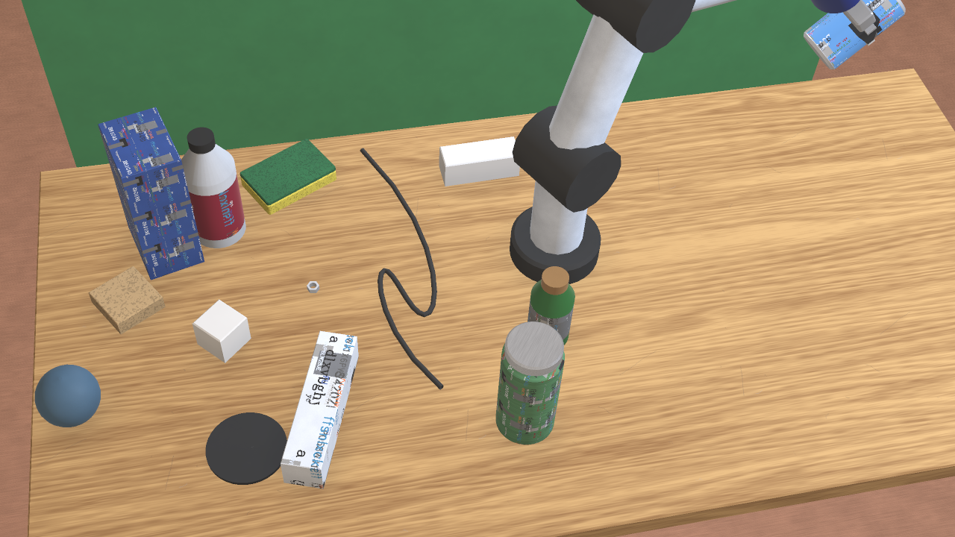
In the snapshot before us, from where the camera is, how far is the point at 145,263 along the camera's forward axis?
1.377 meters

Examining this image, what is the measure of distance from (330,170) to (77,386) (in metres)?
0.426

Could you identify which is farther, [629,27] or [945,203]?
[945,203]

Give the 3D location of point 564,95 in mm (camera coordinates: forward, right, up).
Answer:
(1251, 93, 185)

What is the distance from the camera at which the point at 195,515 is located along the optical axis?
1198 millimetres

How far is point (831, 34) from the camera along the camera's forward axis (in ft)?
5.135

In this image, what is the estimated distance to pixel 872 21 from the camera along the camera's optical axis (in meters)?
1.457

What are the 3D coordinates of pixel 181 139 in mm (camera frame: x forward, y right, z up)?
(1830, -464, 202)

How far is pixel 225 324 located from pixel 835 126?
0.865m

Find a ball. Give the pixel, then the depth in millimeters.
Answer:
(67, 396), 1212 millimeters

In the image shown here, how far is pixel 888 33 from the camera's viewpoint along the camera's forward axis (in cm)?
312.1

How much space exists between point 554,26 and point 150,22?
1.981 feet

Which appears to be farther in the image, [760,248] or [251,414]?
[760,248]

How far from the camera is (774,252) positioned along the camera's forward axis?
4.759ft

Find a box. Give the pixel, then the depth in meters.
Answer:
[320, 410], 1.234 meters

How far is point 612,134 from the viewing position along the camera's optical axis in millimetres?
1571

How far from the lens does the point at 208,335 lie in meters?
1.292

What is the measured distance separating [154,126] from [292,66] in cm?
49.2

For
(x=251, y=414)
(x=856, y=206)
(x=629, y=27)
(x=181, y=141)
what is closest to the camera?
(x=629, y=27)
